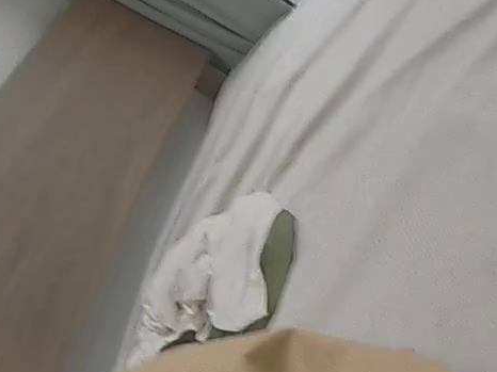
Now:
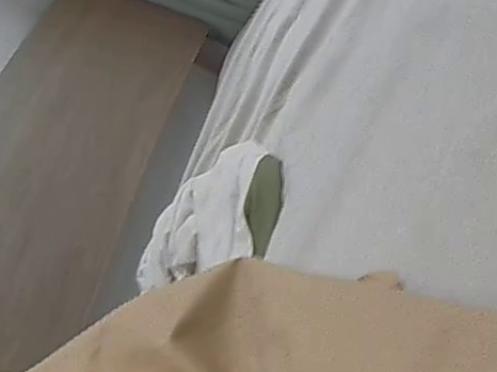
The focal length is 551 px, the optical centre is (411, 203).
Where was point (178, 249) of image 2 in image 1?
[190, 286]
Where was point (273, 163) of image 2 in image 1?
[288, 218]
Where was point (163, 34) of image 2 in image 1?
[166, 56]
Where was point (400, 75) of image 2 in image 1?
[422, 173]
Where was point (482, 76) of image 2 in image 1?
out of view
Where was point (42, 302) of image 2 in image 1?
[32, 310]
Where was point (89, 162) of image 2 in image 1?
[85, 177]
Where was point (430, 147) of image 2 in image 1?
[450, 249]
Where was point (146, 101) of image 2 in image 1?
[144, 122]
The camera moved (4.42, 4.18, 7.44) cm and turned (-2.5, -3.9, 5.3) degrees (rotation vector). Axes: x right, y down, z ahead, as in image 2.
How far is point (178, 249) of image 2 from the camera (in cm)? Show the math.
Same point in image 1: (190, 286)
Lens distortion: too large to triangulate
Estimated depth ≈ 57.7 cm
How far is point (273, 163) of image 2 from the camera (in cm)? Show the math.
Same point in image 1: (288, 218)
Lens distortion: small
With the camera's turn undone = (288, 218) rotated by (2.5, 3.9, -5.3) degrees = (328, 203)
Shift in x = 328 − 273 = 55 px
Pixels from centre = 328 − 411 = -83 px
Depth = (focal length × move right − pixels from centre × move ahead) / shift = (551 × 4.42 − (-83) × 7.44) / 55 = (2435.42 − (-617.52)) / 55 = 3052.94 / 55 = 55.5 cm
